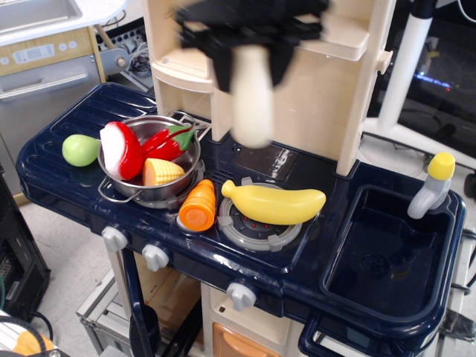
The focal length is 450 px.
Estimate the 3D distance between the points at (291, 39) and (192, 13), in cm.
6.9
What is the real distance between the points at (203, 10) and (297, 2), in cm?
6.3
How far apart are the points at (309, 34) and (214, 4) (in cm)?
7.0
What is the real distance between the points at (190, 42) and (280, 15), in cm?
6.3
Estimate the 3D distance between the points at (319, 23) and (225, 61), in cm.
7.0
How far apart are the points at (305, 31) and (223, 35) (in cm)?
5.7
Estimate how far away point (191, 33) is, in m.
0.308
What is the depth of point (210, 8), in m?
0.295
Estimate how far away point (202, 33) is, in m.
0.308
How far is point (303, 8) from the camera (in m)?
0.298
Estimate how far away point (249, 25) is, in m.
0.292
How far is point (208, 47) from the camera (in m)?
0.305
